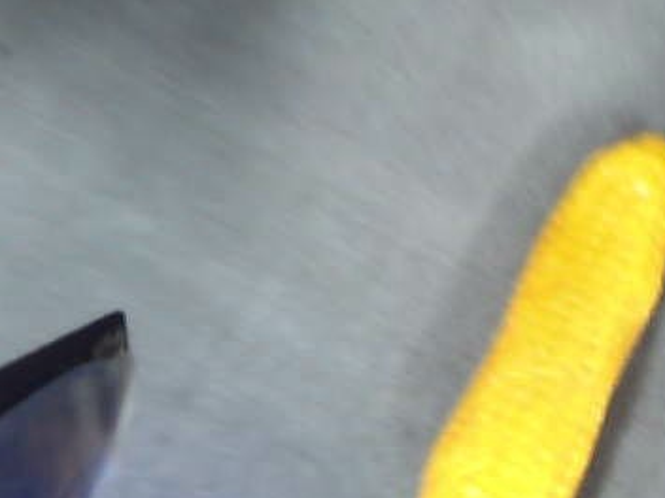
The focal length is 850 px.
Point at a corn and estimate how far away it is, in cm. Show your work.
Pixel: (511, 453)
Endpoints: (502, 326), (619, 374)
Apparent size = √((619 − 502)² + (374 − 326)²) = 126 px
True size ≈ 3.4 cm
Depth = focal length × true size ÷ apparent size = 850 × 3.4 ÷ 126 = 22.9 cm
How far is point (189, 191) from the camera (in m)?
0.293
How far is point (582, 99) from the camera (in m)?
0.279
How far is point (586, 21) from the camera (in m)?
0.284
